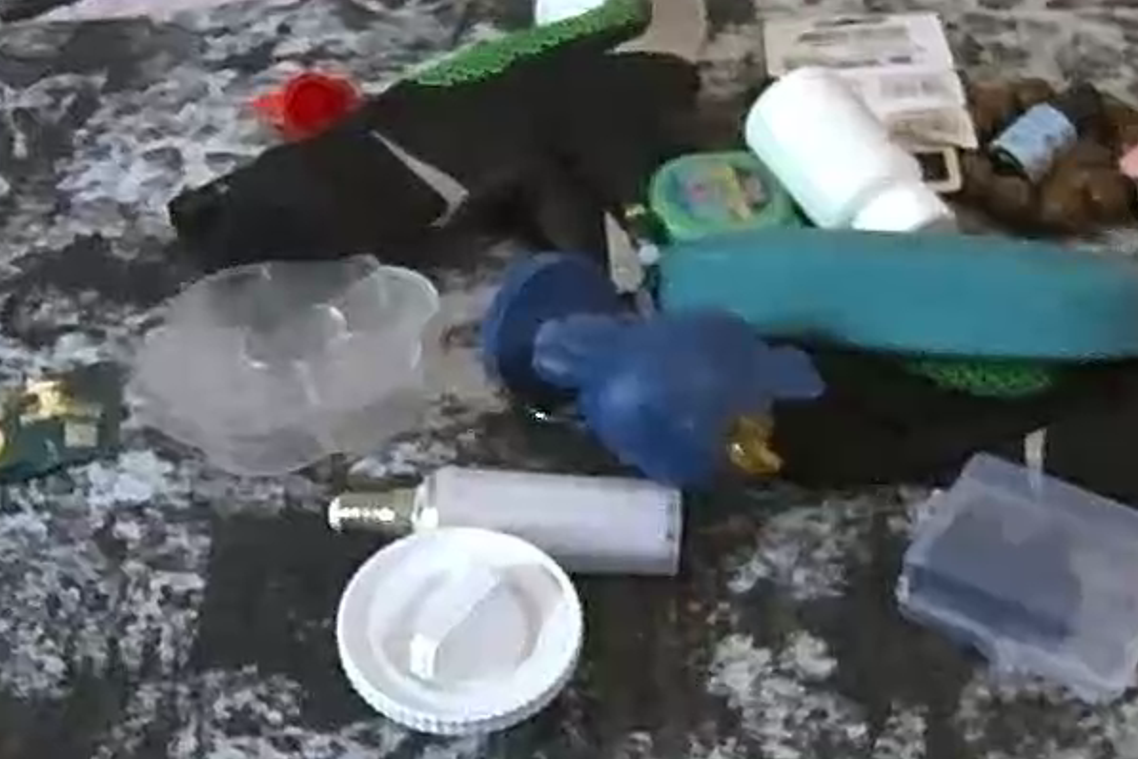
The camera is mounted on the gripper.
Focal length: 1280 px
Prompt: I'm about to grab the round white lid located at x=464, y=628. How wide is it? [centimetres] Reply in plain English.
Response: For the round white lid located at x=464, y=628, the width is 6 centimetres.

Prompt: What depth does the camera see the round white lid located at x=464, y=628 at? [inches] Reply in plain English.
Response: From the viewpoint of this photo, the round white lid located at x=464, y=628 is 13 inches away.

